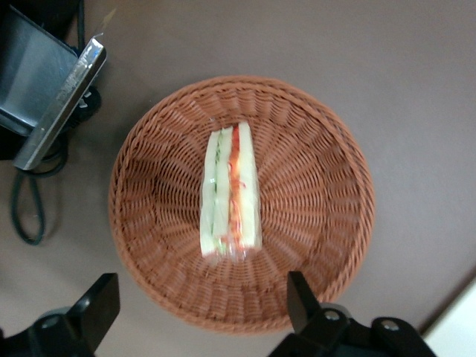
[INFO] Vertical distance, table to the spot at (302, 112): 4 cm
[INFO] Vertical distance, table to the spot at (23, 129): 5 cm
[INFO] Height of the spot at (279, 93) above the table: 5 cm
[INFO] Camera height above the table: 36 cm
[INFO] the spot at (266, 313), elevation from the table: 5 cm
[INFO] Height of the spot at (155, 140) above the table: 3 cm
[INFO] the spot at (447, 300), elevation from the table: 0 cm
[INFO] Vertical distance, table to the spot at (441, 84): 0 cm
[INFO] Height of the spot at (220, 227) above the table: 12 cm
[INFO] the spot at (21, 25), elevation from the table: 6 cm
